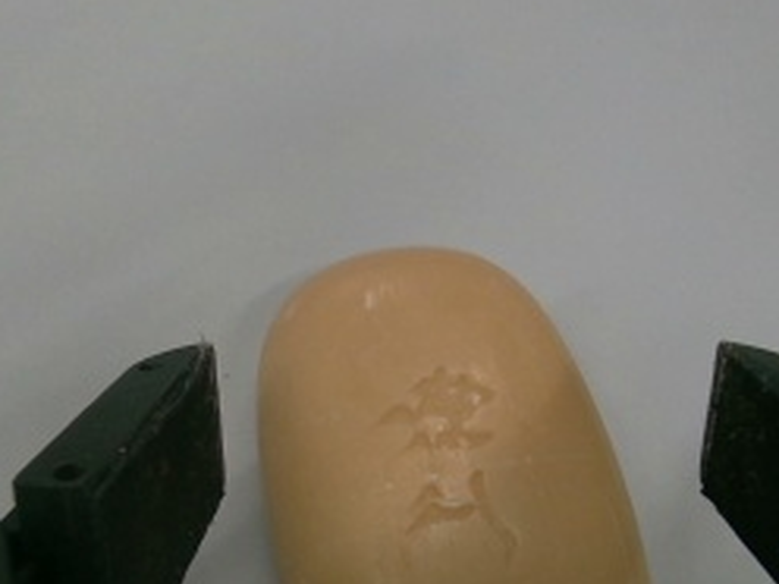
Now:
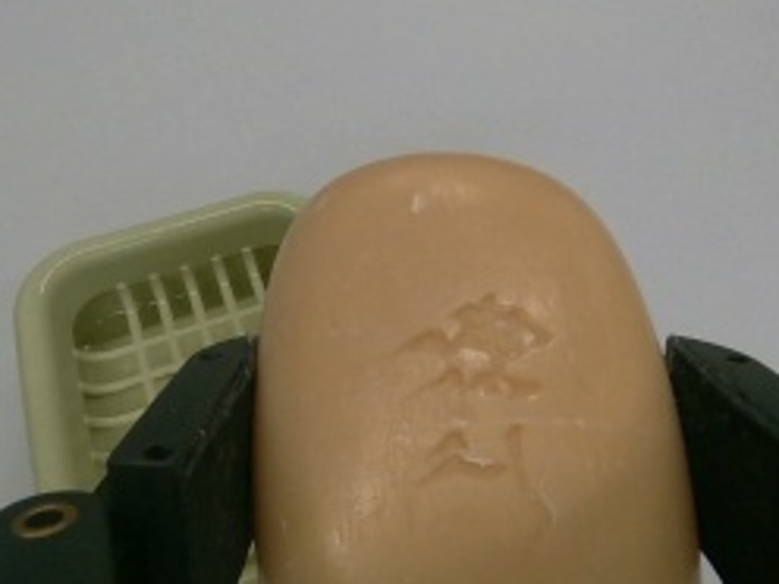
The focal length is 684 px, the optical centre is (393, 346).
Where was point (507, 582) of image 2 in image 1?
moved
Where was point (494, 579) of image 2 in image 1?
moved
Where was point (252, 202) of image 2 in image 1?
out of view
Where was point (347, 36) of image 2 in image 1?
out of view
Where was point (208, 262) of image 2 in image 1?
out of view
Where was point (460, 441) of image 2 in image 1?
moved
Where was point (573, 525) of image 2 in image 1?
moved
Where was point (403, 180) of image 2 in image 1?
moved
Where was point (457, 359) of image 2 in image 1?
moved
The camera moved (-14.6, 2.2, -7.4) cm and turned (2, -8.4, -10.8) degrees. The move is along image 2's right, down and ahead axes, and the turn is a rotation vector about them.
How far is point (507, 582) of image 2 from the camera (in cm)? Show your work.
Same point in image 1: it moved, so can't triangulate
Estimated depth ~ 6.9 cm
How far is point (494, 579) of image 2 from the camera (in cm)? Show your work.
Same point in image 1: it moved, so can't triangulate
Estimated depth ~ 6.9 cm
